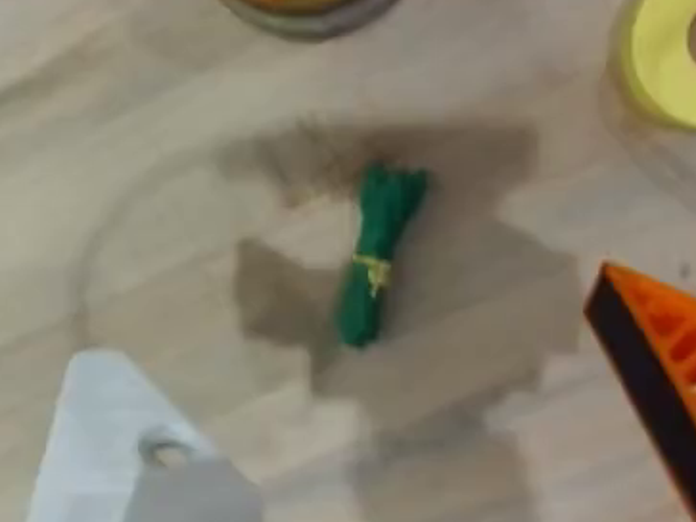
i need the depth for the point at x=313, y=417
Answer:
around 0.406 m
What distance is the point at x=587, y=208 from the camera at?
Answer:
around 0.413 m
distance from camera to the point at x=480, y=453?
Answer:
around 0.406 m
camera to the point at x=463, y=240 distance pls
Answer:
around 0.412 m
Distance of the point at x=23, y=192 from the lens?
Answer:
around 0.411 m
Can you tell how far the point at x=68, y=317 is from the camera?
Answer:
around 0.407 m
Tell me how far it is between the point at x=463, y=240 and the point at x=394, y=71.
Answer:
around 0.105 m
how far away is the point at x=394, y=71 from the camera in this shot
Answer:
around 0.416 m
